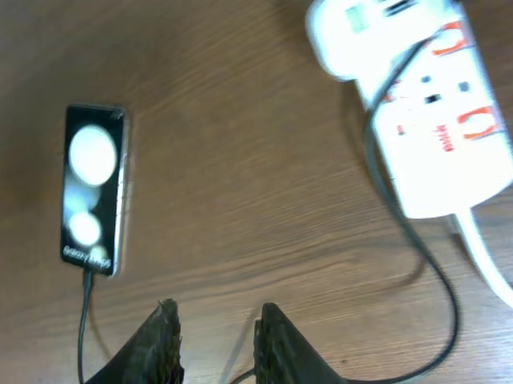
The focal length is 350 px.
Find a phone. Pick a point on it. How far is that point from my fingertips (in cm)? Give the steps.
Where the fingertips would meet: pixel (220, 318), depth ≈ 9.5 cm
Phone: pixel (97, 127), depth ≈ 32.6 cm
Forward = object depth - fingertip depth = 32.6 - 9.5 = 23.1 cm
Right of the fingertips ≈ -11.6 cm
Down from the fingertips ≈ -9.5 cm
Total distance = sqrt(forward^2 + right^2 + down^2) = sqrt(23.1^2 + (-11.6)^2 + (-9.5)^2) = 27.5 cm
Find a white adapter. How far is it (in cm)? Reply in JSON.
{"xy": [441, 134], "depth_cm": 21.3}
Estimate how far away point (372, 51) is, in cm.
19.6
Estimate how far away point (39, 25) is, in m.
0.347
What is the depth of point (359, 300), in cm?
26.7
